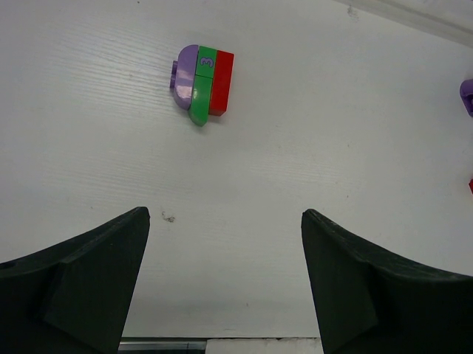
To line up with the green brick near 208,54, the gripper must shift left.
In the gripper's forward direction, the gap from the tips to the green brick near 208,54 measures eight inches.
